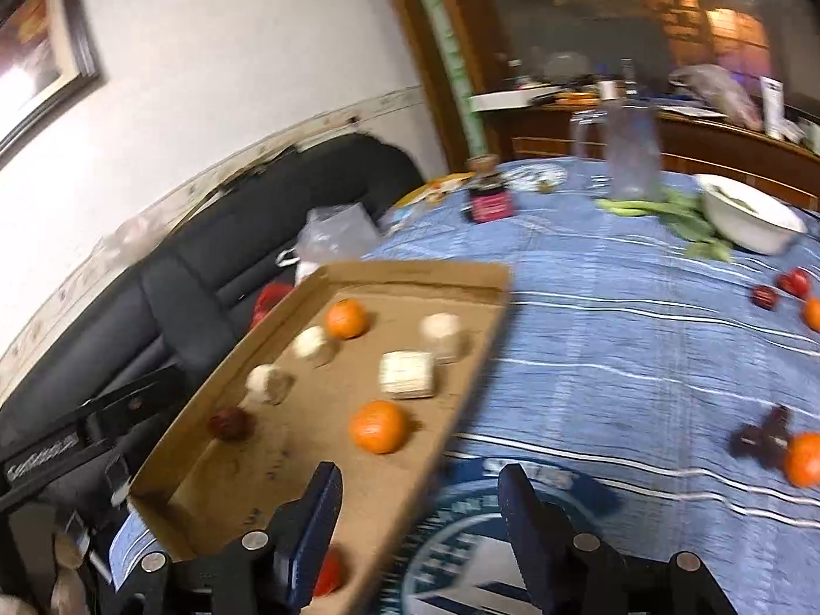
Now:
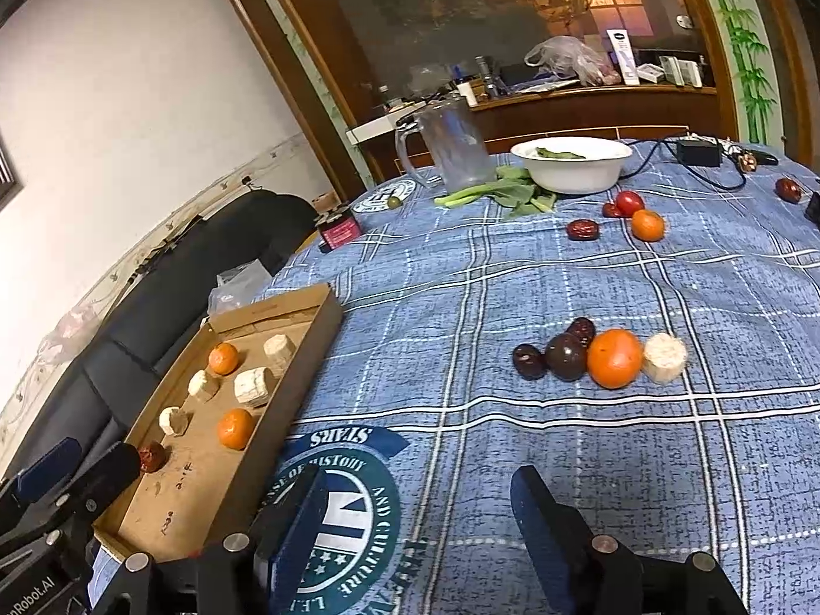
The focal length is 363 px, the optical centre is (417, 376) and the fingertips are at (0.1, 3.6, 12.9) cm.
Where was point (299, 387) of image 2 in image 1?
[473, 391]
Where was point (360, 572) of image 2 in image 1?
out of view
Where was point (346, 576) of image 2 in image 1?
out of view
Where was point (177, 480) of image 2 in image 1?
[269, 467]
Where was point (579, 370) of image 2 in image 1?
[779, 462]
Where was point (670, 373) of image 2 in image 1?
out of view
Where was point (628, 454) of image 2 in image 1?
[799, 554]
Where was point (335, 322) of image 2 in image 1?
[505, 314]
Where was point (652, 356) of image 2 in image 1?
out of view
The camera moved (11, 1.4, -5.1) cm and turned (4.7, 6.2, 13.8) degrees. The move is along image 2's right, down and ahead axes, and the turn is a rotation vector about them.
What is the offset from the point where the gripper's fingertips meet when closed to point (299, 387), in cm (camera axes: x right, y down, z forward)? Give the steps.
Match in image 1: (473, 391)
Lens distortion: small
Corrected for the turn = (473, 391) rotated by (-4.7, -6.2, -13.8) degrees = (439, 411)
Parallax in x = 439 - 299 = 140 px
Pixels from centre = 439 - 417 = 22 px
Depth = (focal length * move right - pixels from centre * move ahead) / parallax = (363 * 11 - 22 * (-5.1)) / 140 = (3993 - (-112.2)) / 140 = 4105.2 / 140 = 29.3 cm
Right of the camera ~ -9.9 cm
Down from the camera ~ 0.9 cm
Offset = (right, down, depth) - fingertips = (-9.9, 0.9, 29.3) - (0.1, 3.6, 12.9) = (-10.0, -2.7, 16.4) cm
Would the fingertips close on that exact spot? no
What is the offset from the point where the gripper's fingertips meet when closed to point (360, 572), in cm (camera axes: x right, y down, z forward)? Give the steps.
Match in image 1: out of view, so can't triangulate
Estimated depth ~ 16.9 cm
Right of the camera ~ -3.0 cm
Down from the camera ~ 10.3 cm
Offset = (right, down, depth) - fingertips = (-3.0, 10.3, 16.9) - (0.1, 3.6, 12.9) = (-3.1, 6.7, 4.0) cm
Would the fingertips close on that exact spot? no
